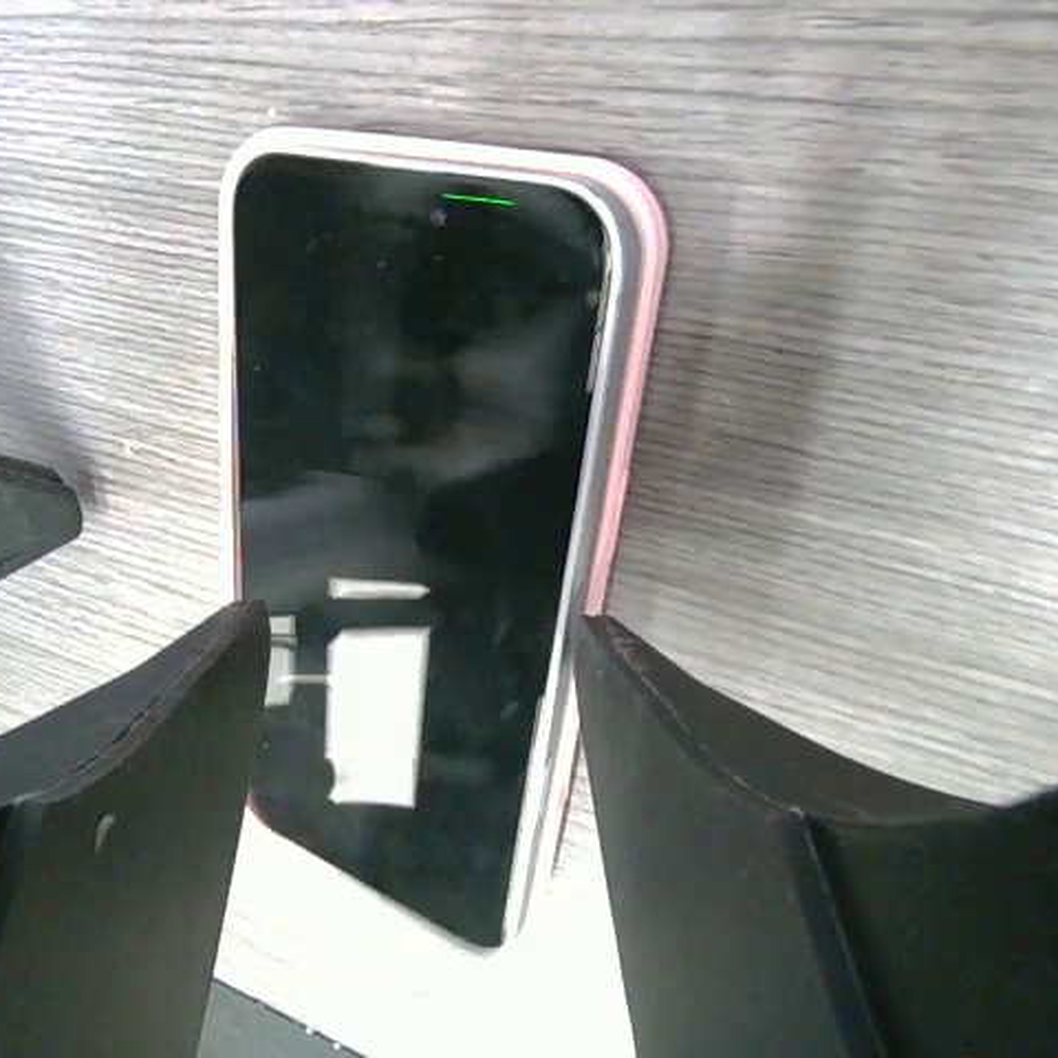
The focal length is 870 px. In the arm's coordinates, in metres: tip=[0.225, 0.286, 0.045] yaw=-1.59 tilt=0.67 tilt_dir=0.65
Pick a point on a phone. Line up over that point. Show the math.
Phone: at (437, 307)
Going straight down, the gripper lands at: (457, 595)
Gap right in the picture: about -0.005 m
Gap up in the picture: about 0.053 m
Picture right, in the arm's axes = (cos(yaw), sin(yaw)) = (cos(-1.59), sin(-1.59)) = (-0.019, -1.000)
Picture up, in the arm's axes = (-sin(yaw), cos(yaw)) = (1.000, -0.019)
Move = gap right * picture right + gap up * picture up = -0.005 * (-0.019, -1.000) + 0.053 * (1.000, -0.019) = (0.053, 0.004) m
Target = tip + move = (0.225, 0.286) + (0.053, 0.004) = (0.278, 0.290) m
Distance to move = sqrt(0.053^2 + 0.004^2) = 0.053 m
Lined up before moving (within 0.02 m)? 0.053 >= 0.02, so no
